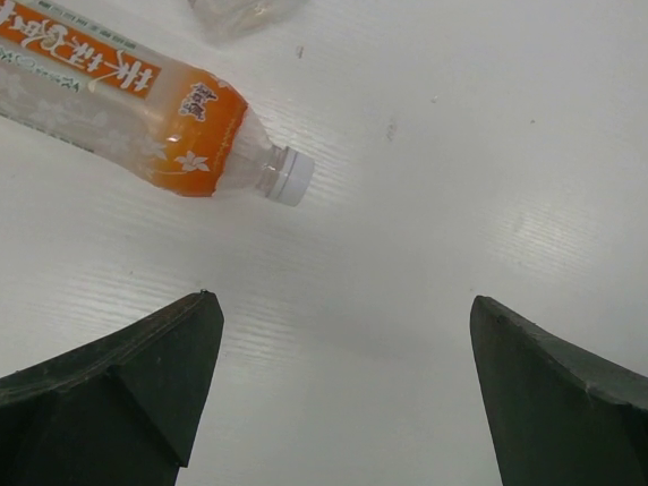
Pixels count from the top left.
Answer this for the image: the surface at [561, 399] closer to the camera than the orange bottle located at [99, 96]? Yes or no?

yes

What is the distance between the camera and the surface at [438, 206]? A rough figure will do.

13 inches

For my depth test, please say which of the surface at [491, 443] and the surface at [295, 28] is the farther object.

the surface at [491, 443]

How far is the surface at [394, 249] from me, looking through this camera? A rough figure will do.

13 inches

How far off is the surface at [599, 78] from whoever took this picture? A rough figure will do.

13 inches

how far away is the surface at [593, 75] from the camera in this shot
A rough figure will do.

13 inches

